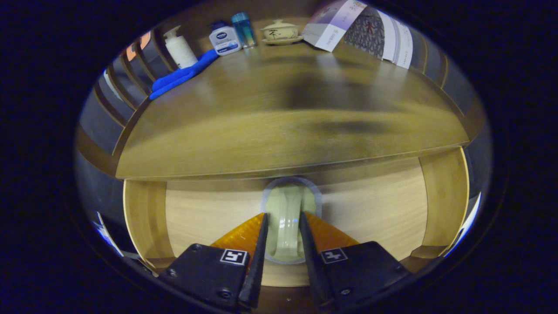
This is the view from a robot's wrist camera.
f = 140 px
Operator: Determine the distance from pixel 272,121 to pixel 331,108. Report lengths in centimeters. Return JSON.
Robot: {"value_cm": 4.2}
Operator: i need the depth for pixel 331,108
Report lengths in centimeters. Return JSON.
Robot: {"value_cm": 8.7}
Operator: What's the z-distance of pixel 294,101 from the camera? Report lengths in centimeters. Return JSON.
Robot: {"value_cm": 9.4}
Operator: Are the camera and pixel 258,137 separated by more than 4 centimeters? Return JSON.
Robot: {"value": true}
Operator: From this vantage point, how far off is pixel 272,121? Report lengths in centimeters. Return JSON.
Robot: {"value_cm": 8.7}
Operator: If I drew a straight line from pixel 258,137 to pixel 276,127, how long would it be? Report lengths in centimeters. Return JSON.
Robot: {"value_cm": 1.3}
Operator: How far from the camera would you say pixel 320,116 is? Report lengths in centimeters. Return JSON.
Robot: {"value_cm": 8.5}
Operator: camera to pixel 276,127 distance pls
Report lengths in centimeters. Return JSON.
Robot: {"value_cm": 8.4}
